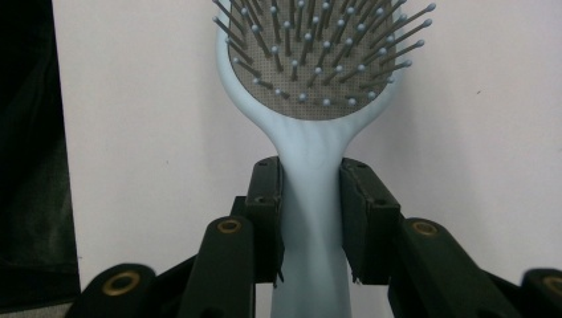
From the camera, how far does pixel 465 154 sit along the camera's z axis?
150 mm

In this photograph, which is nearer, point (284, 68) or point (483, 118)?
point (284, 68)

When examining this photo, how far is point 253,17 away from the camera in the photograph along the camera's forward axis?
0.297ft

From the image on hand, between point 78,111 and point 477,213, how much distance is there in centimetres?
21.9

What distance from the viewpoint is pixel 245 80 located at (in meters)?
0.095

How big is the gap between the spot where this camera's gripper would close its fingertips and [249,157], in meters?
0.048

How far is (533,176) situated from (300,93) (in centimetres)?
13.9

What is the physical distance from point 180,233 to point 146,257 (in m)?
0.021

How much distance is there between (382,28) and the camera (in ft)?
0.324

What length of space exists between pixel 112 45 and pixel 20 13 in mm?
138

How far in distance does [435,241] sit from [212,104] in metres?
0.127

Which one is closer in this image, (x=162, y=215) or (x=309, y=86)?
(x=309, y=86)

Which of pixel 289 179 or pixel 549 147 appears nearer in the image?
pixel 289 179

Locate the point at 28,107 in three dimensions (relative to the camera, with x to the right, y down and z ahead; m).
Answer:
(-0.184, -0.037, 0.208)

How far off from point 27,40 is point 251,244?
0.278m

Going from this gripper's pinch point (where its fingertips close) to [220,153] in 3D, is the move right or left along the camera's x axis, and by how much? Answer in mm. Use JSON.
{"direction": "left", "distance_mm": 41}

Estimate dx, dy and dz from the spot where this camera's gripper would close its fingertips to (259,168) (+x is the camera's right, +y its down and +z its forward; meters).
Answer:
(-0.016, -0.003, -0.021)

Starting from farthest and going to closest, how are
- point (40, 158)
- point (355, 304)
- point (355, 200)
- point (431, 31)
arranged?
point (40, 158), point (431, 31), point (355, 304), point (355, 200)

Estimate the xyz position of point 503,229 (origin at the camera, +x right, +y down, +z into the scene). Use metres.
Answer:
(0.112, 0.036, 0.145)

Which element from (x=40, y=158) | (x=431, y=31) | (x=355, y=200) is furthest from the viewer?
(x=40, y=158)

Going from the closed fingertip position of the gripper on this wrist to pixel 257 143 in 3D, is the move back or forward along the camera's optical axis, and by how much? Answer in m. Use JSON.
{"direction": "forward", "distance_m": 0.041}

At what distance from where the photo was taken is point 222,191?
0.151 meters

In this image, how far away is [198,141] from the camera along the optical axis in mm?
154

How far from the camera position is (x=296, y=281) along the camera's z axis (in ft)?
0.280

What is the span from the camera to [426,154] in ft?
0.495

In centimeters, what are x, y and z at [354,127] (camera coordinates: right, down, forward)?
(2.4, -1.0, 9.5)

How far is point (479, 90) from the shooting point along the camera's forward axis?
0.155 metres
